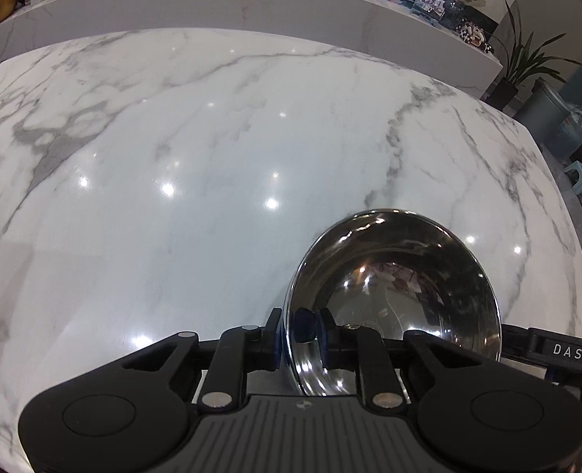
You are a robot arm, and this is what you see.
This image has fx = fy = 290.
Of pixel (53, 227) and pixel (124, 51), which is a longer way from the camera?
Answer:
The more distant is pixel (124, 51).
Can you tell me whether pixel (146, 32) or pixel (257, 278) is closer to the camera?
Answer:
The nearer one is pixel (257, 278).
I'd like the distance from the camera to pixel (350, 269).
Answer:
That's 18.3 centimeters.
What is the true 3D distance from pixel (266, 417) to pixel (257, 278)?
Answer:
15.1 centimeters
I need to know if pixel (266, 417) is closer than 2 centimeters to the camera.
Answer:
no
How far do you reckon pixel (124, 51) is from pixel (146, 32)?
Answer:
They're about 6.8 centimeters apart.
